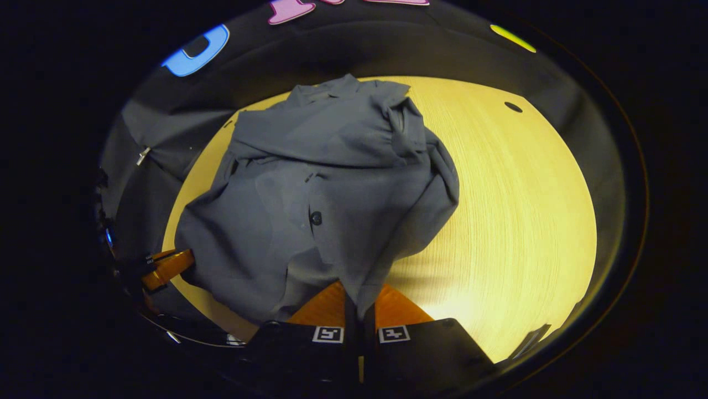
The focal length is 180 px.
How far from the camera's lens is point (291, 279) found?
15.1cm

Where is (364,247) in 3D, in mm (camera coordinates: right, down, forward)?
(8, 44, 152)

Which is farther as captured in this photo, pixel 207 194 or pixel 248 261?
pixel 207 194

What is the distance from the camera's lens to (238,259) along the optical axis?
0.168m

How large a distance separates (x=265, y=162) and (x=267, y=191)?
6.5 cm

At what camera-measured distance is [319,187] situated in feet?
0.604

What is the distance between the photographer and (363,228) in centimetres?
16.0

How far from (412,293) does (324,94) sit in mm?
502

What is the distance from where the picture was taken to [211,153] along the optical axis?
426mm

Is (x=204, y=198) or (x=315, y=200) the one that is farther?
(x=204, y=198)

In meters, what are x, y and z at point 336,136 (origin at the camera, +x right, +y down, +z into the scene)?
(-0.022, -0.093, 0.200)

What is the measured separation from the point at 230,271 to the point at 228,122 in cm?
69.0

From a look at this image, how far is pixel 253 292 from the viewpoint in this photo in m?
0.150

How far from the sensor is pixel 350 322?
7.1 centimetres

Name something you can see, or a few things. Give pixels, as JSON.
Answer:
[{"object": "table", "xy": [509, 221]}]

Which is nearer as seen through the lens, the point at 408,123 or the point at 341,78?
the point at 408,123

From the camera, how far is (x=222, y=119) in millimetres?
549

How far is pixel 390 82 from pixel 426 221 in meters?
0.403
